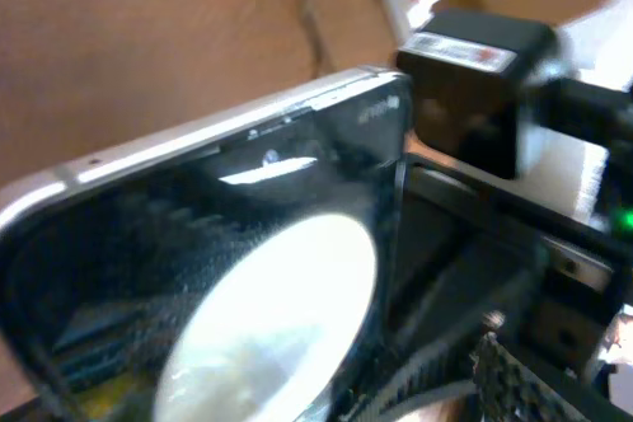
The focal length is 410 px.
I need the distance from the fingertips to the phone. Tell me briefly.

Estimated at 1.9 inches.

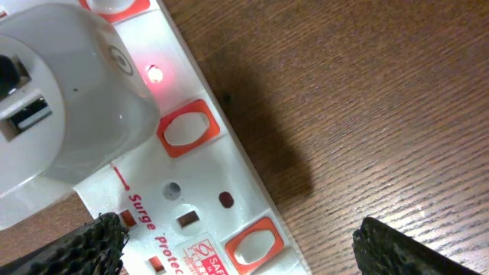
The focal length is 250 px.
I need the distance from the fingertips to the white adapter at <80, 113>. Tell me briefly.

Estimated at 2.6 inches.

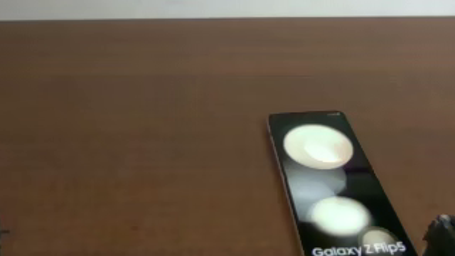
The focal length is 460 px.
I need the distance from the fingertips to the phone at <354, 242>. Tell me briefly.

Estimated at 9.2 inches.

